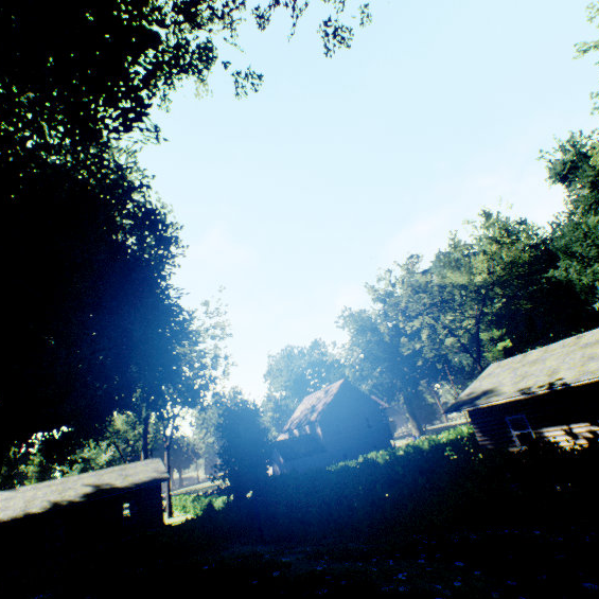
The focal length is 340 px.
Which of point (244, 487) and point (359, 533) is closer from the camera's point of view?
point (359, 533)

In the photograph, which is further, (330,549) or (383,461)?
(383,461)

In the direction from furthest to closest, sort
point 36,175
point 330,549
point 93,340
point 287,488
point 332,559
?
point 93,340, point 287,488, point 36,175, point 330,549, point 332,559

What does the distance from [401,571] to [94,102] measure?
17803 mm

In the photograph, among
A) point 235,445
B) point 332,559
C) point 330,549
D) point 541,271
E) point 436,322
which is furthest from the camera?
point 541,271

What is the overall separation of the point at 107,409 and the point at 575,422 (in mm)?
32862

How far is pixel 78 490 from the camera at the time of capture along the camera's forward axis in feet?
86.9

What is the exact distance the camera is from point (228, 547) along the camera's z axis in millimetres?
19646

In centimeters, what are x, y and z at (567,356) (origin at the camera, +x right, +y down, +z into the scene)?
(1339, 292, 1719)

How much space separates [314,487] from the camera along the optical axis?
1606 cm

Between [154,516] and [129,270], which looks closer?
[129,270]

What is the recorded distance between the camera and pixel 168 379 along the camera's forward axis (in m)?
26.6

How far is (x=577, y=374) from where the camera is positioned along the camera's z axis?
48.0ft

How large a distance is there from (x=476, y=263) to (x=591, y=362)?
69.6 ft

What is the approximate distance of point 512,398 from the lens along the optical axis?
53.4 feet

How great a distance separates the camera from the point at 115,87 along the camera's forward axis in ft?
44.4

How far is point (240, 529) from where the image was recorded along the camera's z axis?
73.7ft

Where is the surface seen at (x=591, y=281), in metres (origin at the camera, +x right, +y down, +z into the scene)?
(43.05, -2.47, 51.43)

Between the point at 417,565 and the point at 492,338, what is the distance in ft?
209

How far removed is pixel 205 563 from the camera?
3858 millimetres

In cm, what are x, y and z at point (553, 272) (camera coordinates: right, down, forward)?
(4124, -409, 5637)

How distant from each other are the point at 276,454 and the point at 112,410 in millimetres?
19899

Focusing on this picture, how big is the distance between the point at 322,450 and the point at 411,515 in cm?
3082
